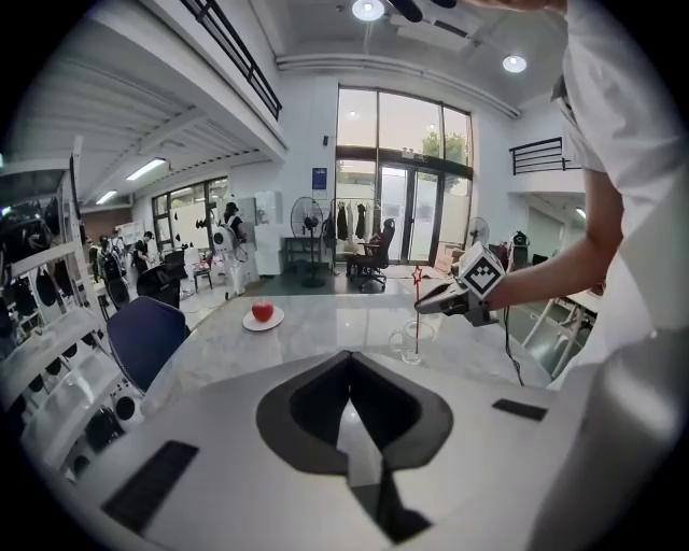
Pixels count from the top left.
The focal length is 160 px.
Q: Given 2 m, is point (291,183) nearer the camera than that? (yes/no)
A: No
Q: Where in the image can you see the cup?
A: (413,342)
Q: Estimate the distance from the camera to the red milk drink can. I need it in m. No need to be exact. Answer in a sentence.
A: There isn't a red milk drink can in this view.
